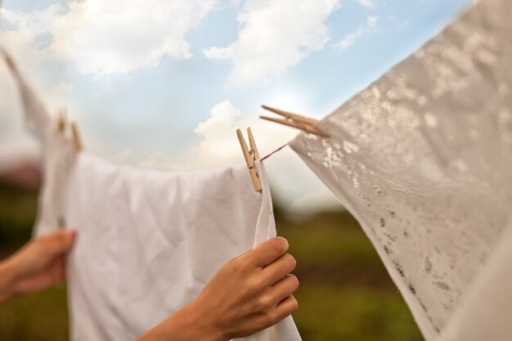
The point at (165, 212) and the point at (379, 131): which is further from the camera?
The point at (165, 212) lies farther out.
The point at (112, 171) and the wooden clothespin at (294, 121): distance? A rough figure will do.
Close to 40 centimetres.
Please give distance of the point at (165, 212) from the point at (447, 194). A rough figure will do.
~37 centimetres
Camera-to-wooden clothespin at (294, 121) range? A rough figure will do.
The depth is 80 centimetres.
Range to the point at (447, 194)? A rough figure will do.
Maybe 75 centimetres.
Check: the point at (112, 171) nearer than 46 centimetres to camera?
no
